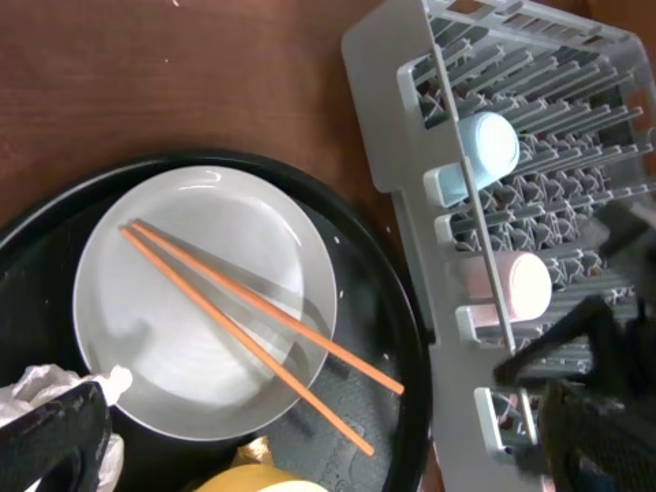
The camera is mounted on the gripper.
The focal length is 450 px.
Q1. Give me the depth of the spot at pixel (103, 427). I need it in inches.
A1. 3.7 inches.

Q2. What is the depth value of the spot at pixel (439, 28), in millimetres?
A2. 461 millimetres.

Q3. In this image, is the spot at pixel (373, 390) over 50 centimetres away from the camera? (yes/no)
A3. No.

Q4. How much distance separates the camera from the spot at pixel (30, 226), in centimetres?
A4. 25.6 centimetres.

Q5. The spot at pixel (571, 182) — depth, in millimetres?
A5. 614 millimetres.

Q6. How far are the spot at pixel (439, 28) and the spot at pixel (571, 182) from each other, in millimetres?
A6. 304 millimetres.

